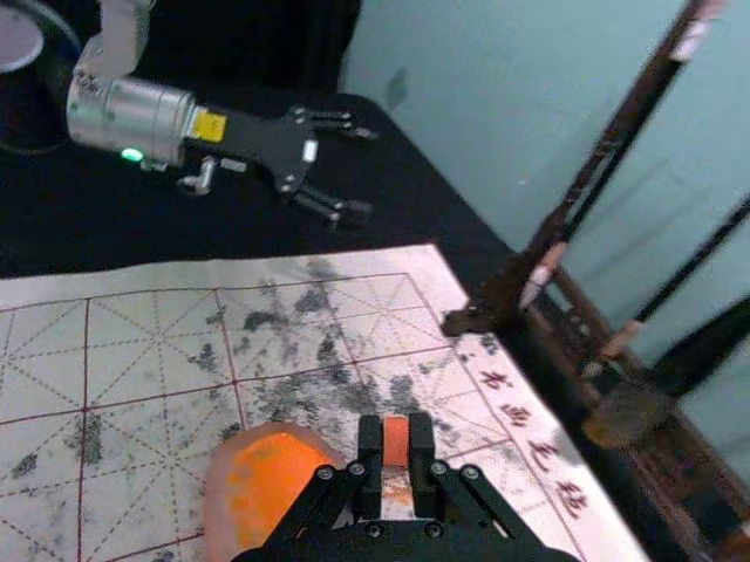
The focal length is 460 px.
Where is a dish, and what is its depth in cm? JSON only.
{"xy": [219, 502], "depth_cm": 27.4}
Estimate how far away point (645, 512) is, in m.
0.343
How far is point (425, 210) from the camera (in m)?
0.590
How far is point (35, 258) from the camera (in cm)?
38.7
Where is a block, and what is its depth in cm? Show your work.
Position in the image: (397, 443)
Edge pixels: (395, 415), (395, 467)
Apparent size = 467 - 415 = 52 px
Physical size ≈ 1.7 cm
Distance = focal length × physical size / apparent size = 460 × 1.7 / 52 = 15.0 cm
